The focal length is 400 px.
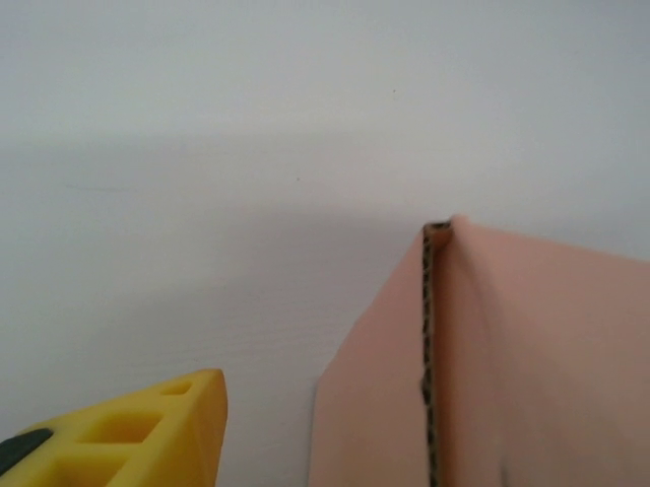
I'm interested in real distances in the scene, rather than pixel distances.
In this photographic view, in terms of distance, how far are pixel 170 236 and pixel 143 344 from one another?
0.04 metres

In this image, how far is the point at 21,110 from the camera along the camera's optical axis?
185mm

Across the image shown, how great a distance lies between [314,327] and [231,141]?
10.2 centimetres

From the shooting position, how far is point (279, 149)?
19.9 centimetres

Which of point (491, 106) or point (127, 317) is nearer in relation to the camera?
point (127, 317)

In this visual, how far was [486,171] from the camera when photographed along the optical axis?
21.5 cm

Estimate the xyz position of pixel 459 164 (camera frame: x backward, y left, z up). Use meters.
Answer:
(-0.215, -0.075, 0.043)

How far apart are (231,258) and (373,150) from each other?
3.79 inches

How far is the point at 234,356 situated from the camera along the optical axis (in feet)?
0.47

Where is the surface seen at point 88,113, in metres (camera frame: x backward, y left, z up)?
(-0.191, 0.113, 0.063)

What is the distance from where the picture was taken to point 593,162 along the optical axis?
23.5cm

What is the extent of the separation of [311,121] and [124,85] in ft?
0.32

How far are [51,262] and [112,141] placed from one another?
0.07 metres

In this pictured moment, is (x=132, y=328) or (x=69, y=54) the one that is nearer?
(x=132, y=328)

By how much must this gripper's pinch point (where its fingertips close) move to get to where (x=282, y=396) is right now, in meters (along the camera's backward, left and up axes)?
(-0.045, 0.015, -0.019)

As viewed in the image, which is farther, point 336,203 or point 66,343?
point 336,203

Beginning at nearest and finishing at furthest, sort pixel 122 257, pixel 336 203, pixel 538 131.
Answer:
pixel 122 257
pixel 336 203
pixel 538 131

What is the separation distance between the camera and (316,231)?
176 millimetres

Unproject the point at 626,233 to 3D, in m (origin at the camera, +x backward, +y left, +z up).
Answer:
(-0.208, -0.161, 0.005)

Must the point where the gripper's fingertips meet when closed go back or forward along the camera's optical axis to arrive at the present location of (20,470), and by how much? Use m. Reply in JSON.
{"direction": "back", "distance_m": 0.039}

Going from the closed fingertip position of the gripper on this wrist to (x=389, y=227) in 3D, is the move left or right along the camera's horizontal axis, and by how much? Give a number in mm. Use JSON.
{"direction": "right", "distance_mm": 30}

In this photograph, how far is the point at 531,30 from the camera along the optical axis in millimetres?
308

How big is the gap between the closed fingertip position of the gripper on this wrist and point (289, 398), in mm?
51

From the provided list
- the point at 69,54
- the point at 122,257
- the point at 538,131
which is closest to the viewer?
the point at 122,257

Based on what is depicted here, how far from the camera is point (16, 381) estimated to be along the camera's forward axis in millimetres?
127

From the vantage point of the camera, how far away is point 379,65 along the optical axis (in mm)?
251

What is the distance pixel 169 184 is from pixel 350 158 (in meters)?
0.09
